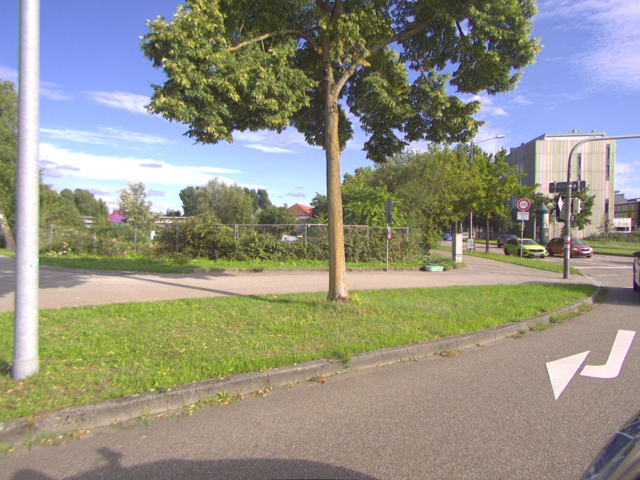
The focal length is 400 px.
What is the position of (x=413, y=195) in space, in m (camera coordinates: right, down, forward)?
(5.87, -2.69, 24.99)

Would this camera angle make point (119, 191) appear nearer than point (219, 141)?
No

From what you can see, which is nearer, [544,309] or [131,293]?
[544,309]

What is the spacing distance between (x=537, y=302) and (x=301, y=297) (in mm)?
5001

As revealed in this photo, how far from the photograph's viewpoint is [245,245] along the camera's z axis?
19.6 m

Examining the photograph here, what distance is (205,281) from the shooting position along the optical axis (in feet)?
35.3

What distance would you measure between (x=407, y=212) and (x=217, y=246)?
35.5ft

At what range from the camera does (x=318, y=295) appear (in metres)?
9.22

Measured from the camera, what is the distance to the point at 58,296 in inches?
322

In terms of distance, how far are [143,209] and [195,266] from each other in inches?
2546

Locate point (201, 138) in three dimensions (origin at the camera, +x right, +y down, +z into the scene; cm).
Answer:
(-189, -155, 626)

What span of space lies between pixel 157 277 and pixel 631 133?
17.9m

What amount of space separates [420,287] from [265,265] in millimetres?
6226

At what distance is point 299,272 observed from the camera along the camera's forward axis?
13.8m

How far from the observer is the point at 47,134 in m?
3.84

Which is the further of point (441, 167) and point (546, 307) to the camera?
point (441, 167)

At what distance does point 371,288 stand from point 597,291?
613 cm

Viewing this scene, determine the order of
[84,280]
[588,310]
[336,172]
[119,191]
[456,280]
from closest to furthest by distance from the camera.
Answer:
[336,172], [588,310], [84,280], [456,280], [119,191]

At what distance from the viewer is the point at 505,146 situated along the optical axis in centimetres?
2990

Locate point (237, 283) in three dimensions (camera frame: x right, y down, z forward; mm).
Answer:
(-2243, 1123, 10659)

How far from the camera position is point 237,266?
14.7 m

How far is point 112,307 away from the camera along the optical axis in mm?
7133

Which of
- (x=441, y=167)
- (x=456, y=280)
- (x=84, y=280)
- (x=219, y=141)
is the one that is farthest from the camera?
(x=441, y=167)
